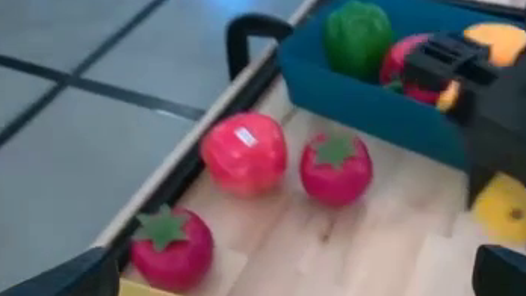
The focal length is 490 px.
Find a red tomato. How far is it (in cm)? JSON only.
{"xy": [244, 144], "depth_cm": 44.6}
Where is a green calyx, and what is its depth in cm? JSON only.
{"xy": [160, 225], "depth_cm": 38.7}
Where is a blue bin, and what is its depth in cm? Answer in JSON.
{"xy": [348, 100], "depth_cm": 51.3}
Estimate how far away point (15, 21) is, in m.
2.503
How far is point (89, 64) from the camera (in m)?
2.177
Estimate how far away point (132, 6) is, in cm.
251.6
